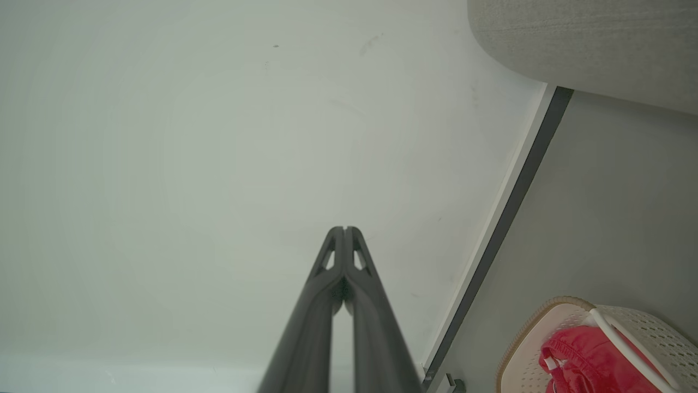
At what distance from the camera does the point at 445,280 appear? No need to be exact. 0.80 metres
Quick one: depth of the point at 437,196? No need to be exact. 0.64 metres
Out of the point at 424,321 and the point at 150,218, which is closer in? The point at 150,218
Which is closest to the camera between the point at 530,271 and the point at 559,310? The point at 559,310
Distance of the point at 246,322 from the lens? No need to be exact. 0.84 metres
